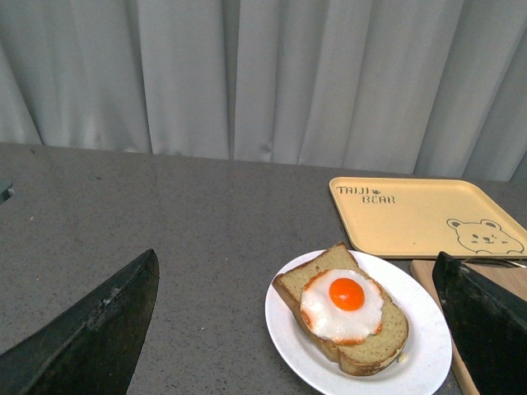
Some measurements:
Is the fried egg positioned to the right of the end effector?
Yep.
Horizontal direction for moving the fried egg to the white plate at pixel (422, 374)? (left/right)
Right.
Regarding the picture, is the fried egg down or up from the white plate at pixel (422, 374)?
Up.
